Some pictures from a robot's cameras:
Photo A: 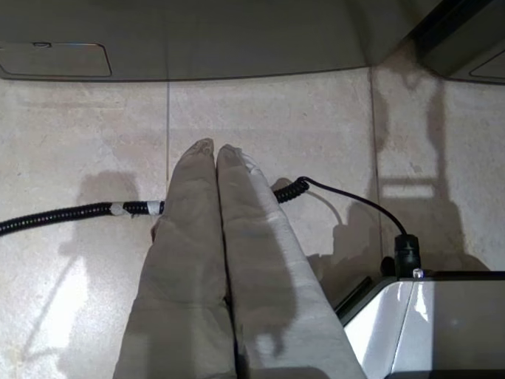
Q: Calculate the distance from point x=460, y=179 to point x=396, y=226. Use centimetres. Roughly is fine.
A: about 17 cm
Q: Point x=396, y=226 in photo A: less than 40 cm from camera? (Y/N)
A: N
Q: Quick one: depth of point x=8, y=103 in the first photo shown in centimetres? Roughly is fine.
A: about 72 cm
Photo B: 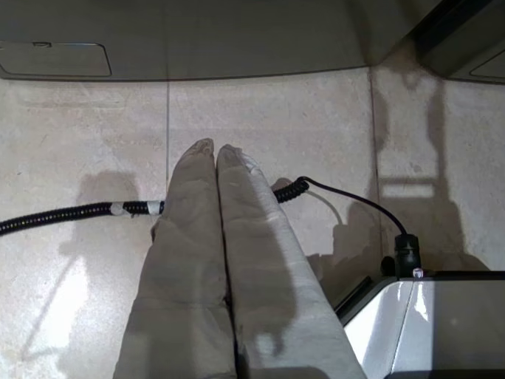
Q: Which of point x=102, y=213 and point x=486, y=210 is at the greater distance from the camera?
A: point x=486, y=210
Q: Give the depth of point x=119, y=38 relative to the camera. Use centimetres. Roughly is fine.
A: about 60 cm
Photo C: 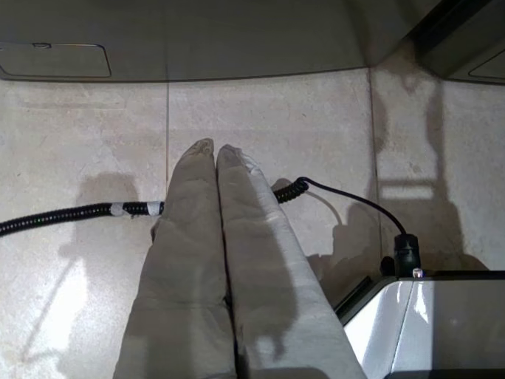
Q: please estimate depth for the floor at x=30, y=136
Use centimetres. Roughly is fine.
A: about 72 cm
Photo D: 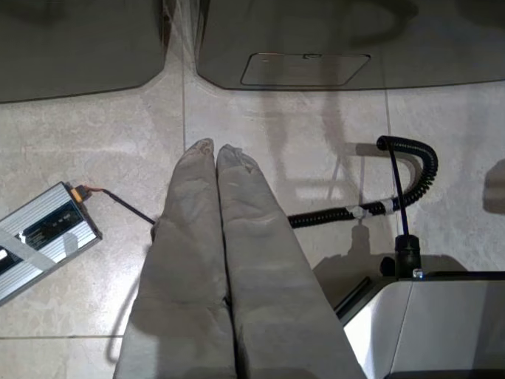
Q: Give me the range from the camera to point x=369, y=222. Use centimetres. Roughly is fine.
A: about 80 cm
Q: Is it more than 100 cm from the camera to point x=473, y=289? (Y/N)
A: N
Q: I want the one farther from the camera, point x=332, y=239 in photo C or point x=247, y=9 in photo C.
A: point x=332, y=239 in photo C
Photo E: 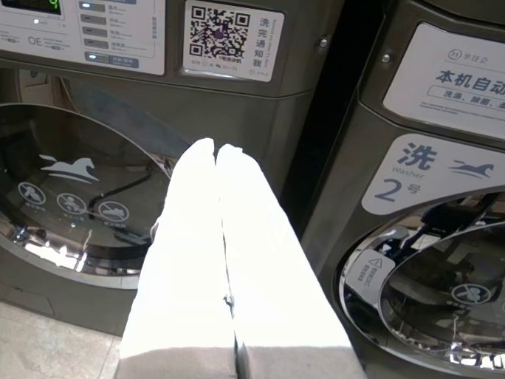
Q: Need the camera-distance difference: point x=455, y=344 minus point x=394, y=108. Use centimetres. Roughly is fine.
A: about 37 cm
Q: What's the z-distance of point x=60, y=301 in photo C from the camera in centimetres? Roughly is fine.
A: about 69 cm
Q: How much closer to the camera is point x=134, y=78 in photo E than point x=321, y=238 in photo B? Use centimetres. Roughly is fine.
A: 22 cm
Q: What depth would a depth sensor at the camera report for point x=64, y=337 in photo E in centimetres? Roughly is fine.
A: about 120 cm
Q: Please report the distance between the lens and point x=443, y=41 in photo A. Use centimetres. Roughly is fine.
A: about 77 cm
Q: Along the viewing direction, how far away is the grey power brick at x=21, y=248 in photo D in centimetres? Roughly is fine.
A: about 65 cm
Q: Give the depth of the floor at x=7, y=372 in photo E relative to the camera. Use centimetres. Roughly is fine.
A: about 112 cm
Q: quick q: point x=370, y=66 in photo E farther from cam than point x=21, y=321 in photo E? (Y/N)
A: N
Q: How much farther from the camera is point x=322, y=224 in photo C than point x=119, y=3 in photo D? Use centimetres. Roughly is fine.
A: 27 cm
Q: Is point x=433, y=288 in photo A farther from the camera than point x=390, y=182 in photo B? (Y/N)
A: N
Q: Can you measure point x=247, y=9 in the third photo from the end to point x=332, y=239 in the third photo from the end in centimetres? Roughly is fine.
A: about 38 cm
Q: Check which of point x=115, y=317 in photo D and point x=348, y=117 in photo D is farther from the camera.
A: point x=348, y=117 in photo D
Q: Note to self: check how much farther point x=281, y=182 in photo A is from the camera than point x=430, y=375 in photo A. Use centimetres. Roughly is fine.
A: about 24 cm
